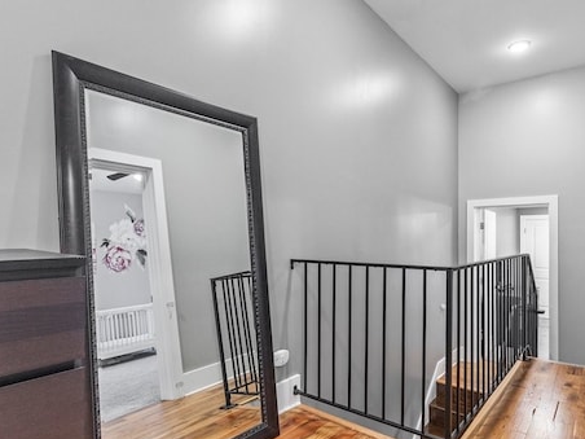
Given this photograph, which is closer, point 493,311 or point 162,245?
point 162,245

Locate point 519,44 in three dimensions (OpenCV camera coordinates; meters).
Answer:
(2.01, -1.54, 3.42)

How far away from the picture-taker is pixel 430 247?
3.89 m

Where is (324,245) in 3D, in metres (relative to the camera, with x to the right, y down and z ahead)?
(0.20, 0.16, 2.48)

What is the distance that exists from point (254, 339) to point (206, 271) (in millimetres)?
411

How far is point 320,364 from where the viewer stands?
2328 mm

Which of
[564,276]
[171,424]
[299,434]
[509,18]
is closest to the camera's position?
[171,424]

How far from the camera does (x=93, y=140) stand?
144cm

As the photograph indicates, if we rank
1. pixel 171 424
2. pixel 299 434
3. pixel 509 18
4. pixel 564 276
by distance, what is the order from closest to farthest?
pixel 171 424, pixel 299 434, pixel 509 18, pixel 564 276

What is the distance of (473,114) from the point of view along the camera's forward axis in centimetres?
448

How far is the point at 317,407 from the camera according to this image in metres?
2.34

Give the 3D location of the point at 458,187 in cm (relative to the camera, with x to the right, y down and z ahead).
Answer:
(195, -37, 452)

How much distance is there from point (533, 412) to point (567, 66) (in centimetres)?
338

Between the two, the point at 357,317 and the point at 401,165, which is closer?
the point at 357,317

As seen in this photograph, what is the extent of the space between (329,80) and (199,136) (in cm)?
116

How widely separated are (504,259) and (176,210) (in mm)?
2103

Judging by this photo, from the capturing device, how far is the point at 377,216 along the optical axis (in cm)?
303

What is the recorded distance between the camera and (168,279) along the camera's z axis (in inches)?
64.0

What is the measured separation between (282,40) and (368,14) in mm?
1113

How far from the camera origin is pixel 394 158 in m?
3.30

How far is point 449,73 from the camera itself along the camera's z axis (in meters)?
4.08

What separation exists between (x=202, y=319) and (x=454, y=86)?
397 cm

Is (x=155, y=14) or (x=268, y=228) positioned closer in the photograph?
(x=155, y=14)
